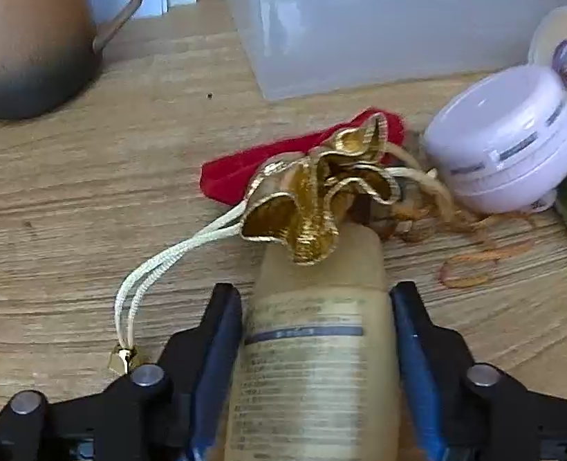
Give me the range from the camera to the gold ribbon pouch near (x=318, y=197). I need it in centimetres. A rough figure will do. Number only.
10

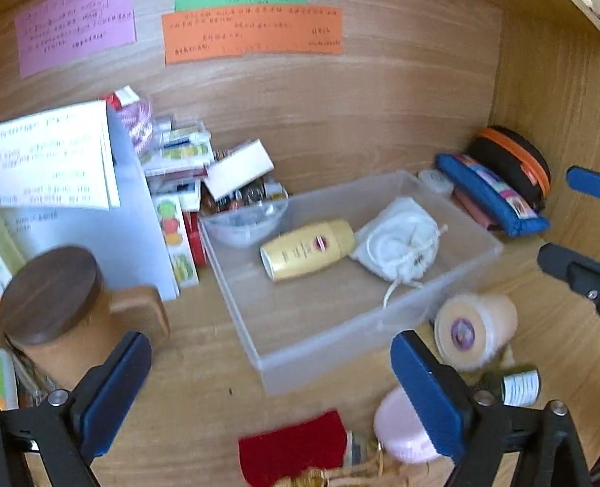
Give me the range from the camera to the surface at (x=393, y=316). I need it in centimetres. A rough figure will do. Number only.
22

